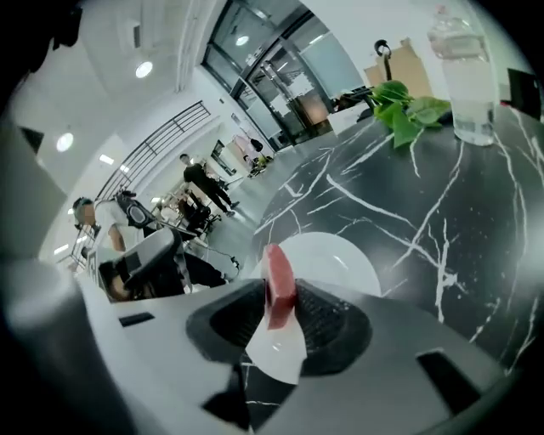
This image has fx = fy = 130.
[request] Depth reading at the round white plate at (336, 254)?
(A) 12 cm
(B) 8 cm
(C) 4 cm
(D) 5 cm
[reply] A
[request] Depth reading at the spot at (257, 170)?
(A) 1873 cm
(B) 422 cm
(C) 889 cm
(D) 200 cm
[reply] B
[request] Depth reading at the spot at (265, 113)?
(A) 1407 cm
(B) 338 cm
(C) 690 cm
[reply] B
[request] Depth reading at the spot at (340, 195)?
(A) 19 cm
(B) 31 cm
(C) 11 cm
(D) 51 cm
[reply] A
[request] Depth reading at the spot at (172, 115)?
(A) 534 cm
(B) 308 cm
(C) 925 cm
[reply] B
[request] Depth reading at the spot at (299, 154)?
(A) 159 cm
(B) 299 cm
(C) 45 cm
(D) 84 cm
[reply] B
